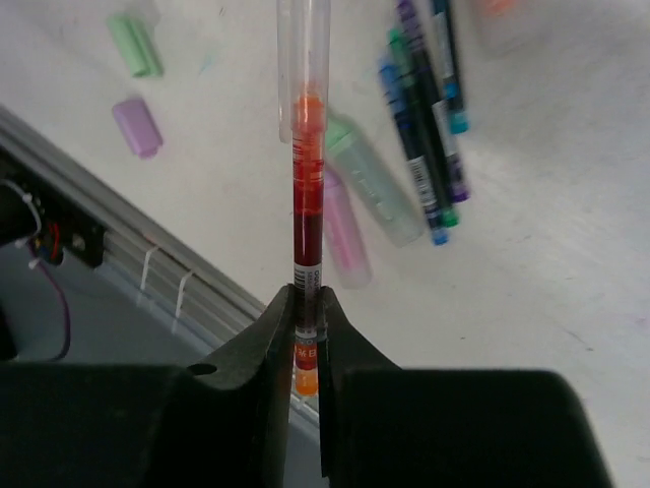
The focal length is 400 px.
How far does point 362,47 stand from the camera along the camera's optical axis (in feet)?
0.735

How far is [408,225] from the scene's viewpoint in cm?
25.2

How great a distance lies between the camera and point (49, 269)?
529mm

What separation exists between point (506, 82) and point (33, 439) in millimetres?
229

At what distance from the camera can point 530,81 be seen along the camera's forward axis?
19.7 centimetres

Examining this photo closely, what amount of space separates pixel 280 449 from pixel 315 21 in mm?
117

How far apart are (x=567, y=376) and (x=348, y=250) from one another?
0.169 meters

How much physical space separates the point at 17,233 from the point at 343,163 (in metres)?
0.389

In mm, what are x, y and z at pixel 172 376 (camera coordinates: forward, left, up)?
(39, 15, -13)

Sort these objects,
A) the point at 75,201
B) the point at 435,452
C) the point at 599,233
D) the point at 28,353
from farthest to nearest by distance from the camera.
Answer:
1. the point at 28,353
2. the point at 75,201
3. the point at 599,233
4. the point at 435,452

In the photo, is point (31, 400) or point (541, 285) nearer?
point (31, 400)

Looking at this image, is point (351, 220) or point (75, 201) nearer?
point (351, 220)

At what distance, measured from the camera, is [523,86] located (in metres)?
0.199

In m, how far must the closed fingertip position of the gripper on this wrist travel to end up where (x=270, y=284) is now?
0.204

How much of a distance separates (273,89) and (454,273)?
17.1cm

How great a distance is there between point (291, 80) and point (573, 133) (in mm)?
160

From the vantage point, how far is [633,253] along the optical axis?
0.698 feet

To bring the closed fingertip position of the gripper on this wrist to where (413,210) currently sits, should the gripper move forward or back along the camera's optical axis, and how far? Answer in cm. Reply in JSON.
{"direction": "forward", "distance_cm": 10.6}

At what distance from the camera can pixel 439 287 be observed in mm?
276

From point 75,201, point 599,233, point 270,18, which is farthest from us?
point 75,201

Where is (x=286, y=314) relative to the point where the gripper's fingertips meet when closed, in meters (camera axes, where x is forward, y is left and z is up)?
(-0.031, 0.005, -0.003)

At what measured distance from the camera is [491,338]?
0.277 metres

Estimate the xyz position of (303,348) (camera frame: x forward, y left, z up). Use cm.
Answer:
(14.8, 0.8, -3.6)

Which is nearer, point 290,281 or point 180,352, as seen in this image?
point 290,281

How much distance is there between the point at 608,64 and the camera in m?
0.181

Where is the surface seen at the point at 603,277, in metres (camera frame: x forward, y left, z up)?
(0.225, -0.159, -0.015)

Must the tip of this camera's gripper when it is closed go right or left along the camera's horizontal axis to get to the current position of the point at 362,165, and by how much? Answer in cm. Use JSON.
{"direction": "right", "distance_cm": 2.9}
